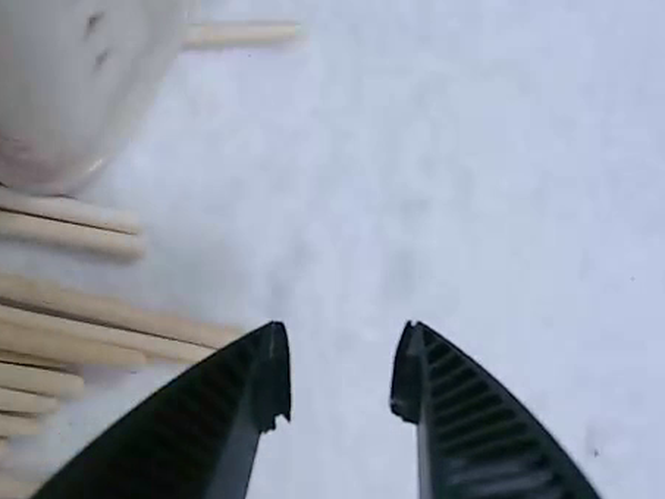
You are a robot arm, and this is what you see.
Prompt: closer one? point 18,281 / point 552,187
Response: Point 18,281

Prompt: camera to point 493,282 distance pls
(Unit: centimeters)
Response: Roughly 20.2cm

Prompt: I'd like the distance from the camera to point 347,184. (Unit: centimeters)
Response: Roughly 18.8cm

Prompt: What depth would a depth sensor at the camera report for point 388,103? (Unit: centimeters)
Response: Roughly 19.3cm

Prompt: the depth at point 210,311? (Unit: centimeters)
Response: Roughly 17.6cm

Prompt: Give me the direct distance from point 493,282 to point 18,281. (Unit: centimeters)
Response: Roughly 13.2cm

